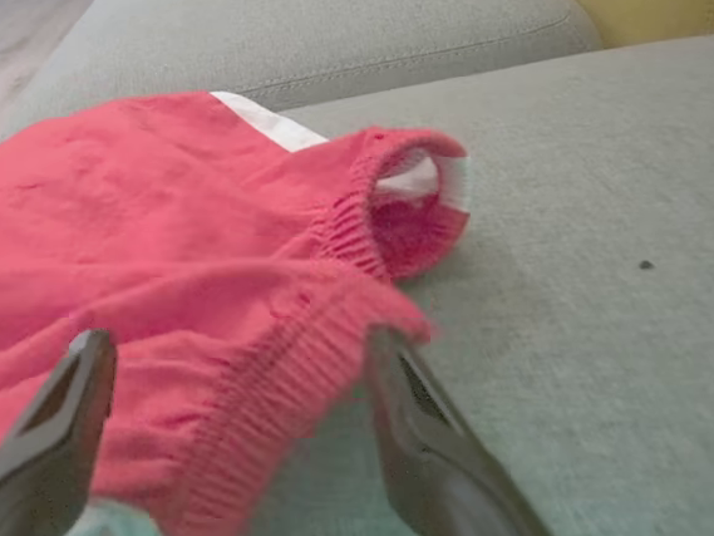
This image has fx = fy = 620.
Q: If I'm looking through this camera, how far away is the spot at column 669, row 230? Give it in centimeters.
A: 22.4 cm
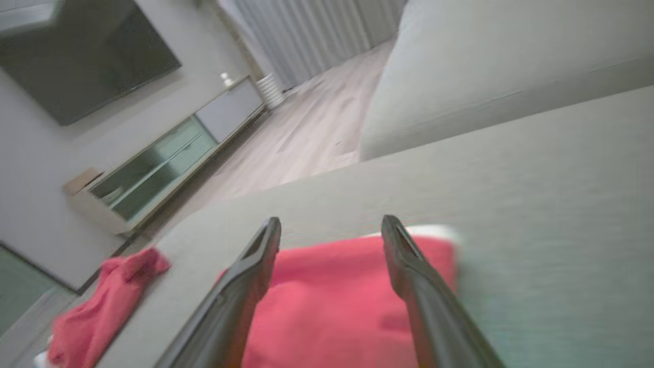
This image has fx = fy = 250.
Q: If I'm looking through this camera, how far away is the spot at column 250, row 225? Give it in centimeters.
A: 34.3 cm
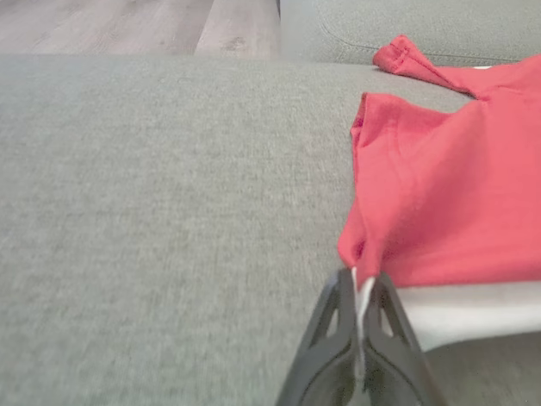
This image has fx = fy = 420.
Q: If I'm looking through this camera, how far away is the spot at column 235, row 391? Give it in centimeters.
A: 10.6 cm
